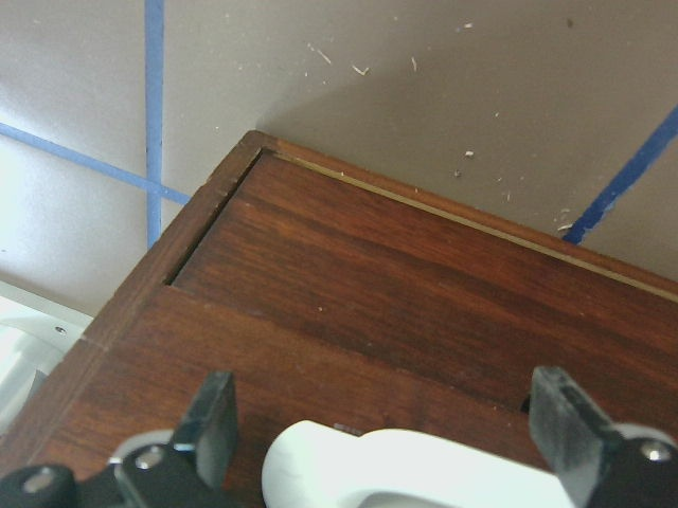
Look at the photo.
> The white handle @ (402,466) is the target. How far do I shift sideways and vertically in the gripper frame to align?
7 mm to the right and 37 mm down
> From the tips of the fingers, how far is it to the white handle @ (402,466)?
roughly 38 mm
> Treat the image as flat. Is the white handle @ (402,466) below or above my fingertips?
below
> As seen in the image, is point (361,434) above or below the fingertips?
below
